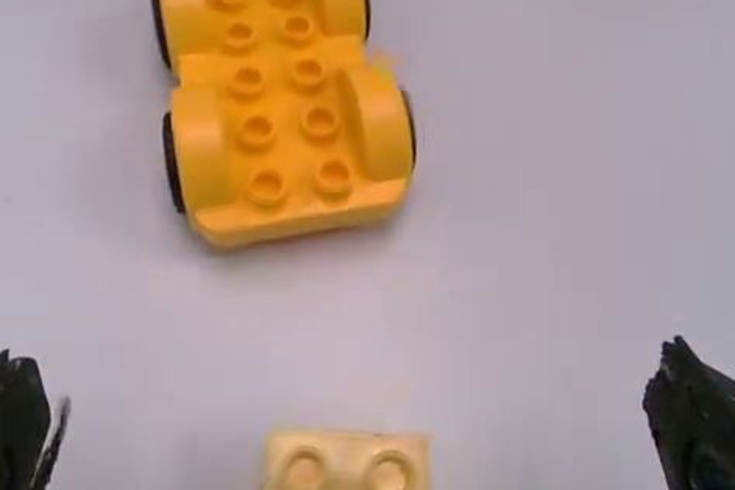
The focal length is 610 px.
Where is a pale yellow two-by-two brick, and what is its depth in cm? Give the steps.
Position in the image: (345, 489)
Edge pixels: (264, 485), (429, 485)
Size in the image = 429 − 264 = 165 px
Actual size ≈ 3.1 cm
Distance from the camera = focal length × actual size / size in the image = 610 × 3.1 / 165 = 11.5 cm
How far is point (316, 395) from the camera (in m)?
0.141
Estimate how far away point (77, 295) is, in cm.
14.9
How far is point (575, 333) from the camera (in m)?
0.153
